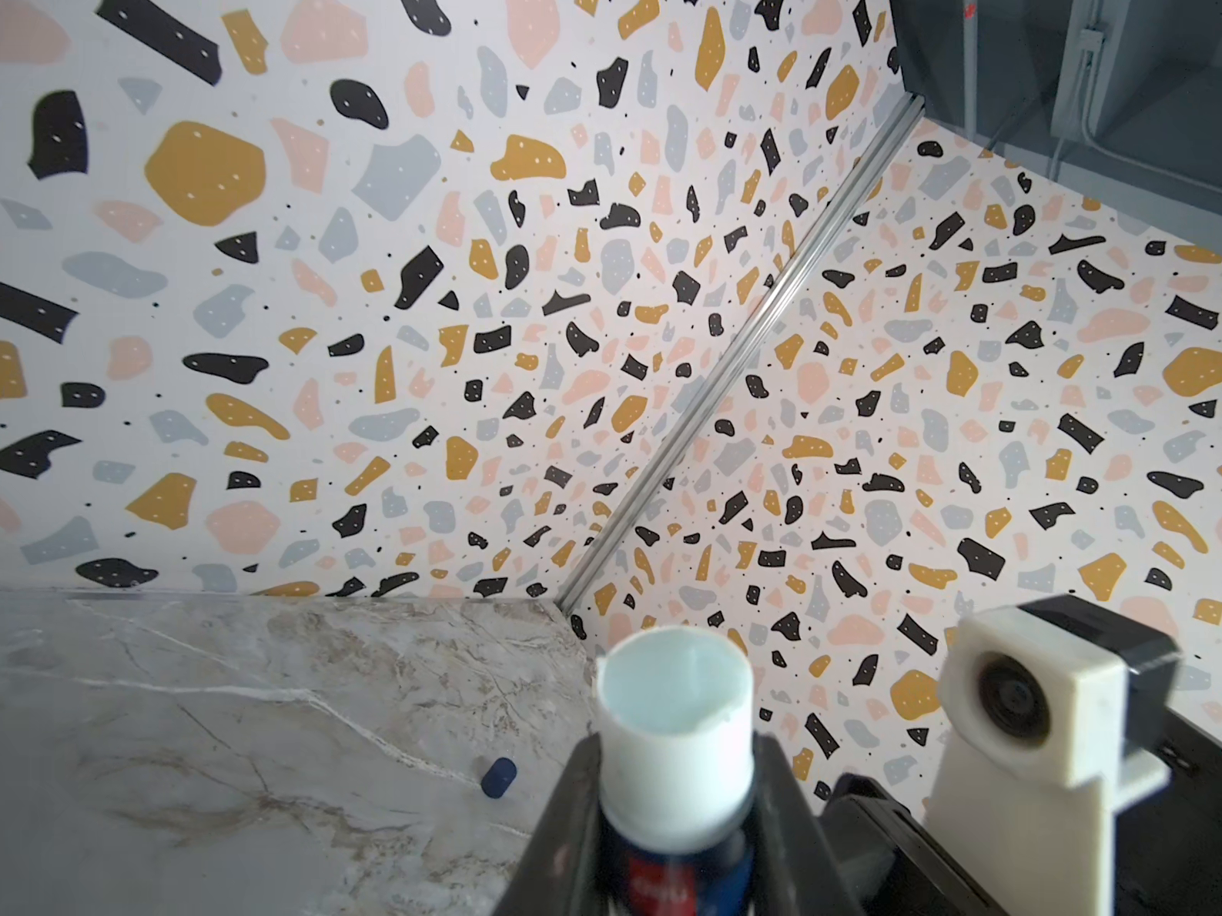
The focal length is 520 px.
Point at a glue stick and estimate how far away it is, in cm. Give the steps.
Location: (676, 673)
Edge pixels: (600, 772), (753, 770)
Span in pixels = sqrt((753 - 600)^2 + (772 - 770)^2) = 153 px
True span ≈ 2.3 cm
Distance from the camera = focal length * true span / span in pixels = 520 * 2.3 / 153 = 7.8 cm
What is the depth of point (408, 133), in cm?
41.1
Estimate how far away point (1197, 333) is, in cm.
62.5
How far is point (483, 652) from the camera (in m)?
0.664
